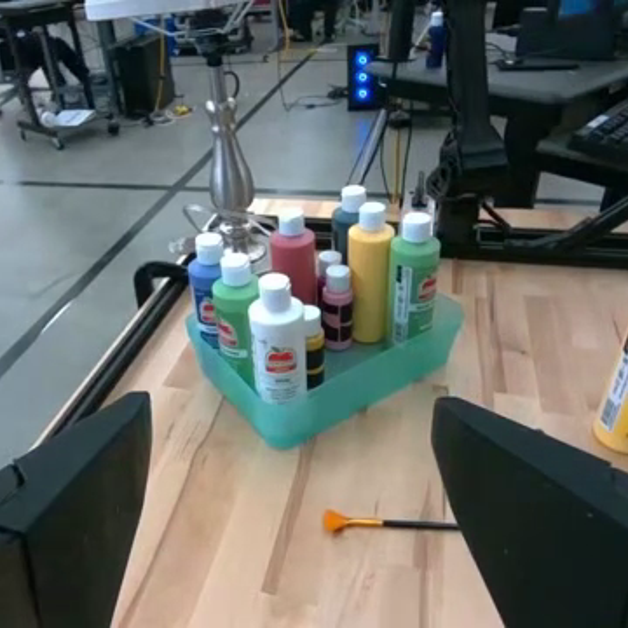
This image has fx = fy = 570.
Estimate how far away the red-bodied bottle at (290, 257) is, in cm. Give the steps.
Actual size: about 4.2 cm
Endpoints: (273, 258), (315, 256)
Apparent size = sqrt((315 - 273)^2 + (258 - 256)^2) = 42 px
Distance from the camera = focal length * actual size / apparent size = 570 * 4.2 / 42 = 57.0 cm
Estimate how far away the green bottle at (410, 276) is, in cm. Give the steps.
Actual size: about 4.3 cm
Endpoints: (389, 276), (436, 278)
Apparent size = sqrt((436 - 389)^2 + (278 - 276)^2) = 47 px
Distance from the camera = focal length * actual size / apparent size = 570 * 4.3 / 47 = 52.1 cm
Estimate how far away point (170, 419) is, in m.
0.52
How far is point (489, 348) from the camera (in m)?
0.55
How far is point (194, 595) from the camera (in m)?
0.40
